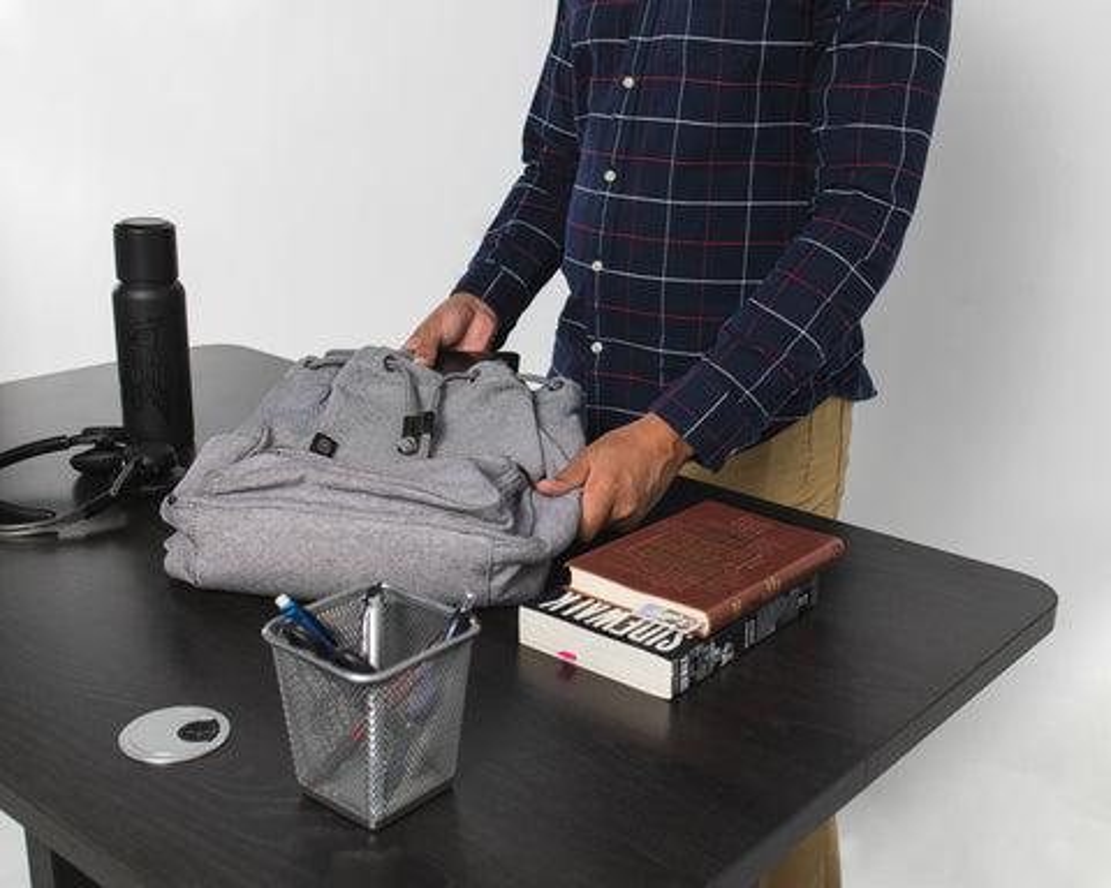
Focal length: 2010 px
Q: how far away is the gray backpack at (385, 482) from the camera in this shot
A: 4.3 ft
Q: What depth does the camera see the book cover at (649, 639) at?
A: 4.0 ft
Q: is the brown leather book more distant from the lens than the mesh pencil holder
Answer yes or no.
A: yes
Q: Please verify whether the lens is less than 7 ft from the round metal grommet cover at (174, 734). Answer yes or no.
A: yes
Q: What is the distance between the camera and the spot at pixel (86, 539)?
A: 4.7 ft
